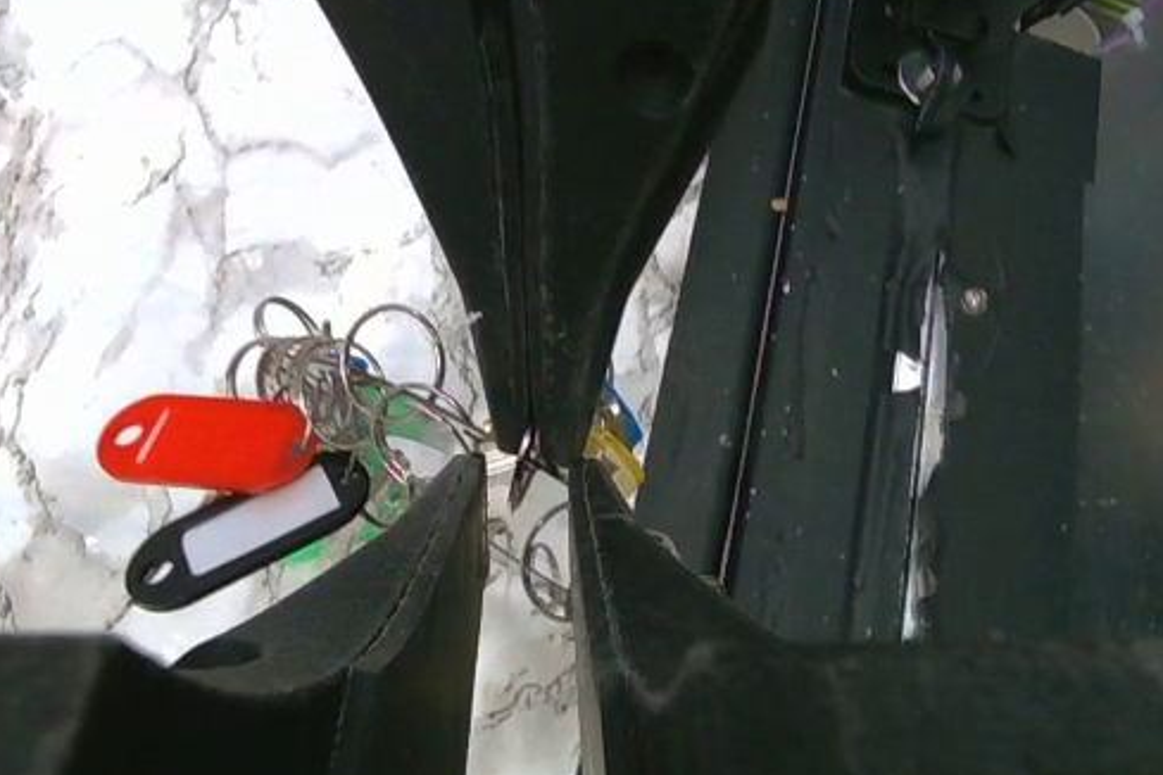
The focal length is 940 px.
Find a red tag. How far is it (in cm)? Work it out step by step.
Pixel: (170, 438)
Edges: (104, 434), (315, 452)
Size in pixels = √((315 - 104)² + (452 - 434)²) = 212 px
Physical size ≈ 4.6 cm
Depth = focal length × physical size / size in pixels = 940 × 4.6 / 212 = 20.4 cm
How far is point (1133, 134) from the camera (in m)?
0.403
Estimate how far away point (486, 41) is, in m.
0.091
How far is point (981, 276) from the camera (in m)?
0.368
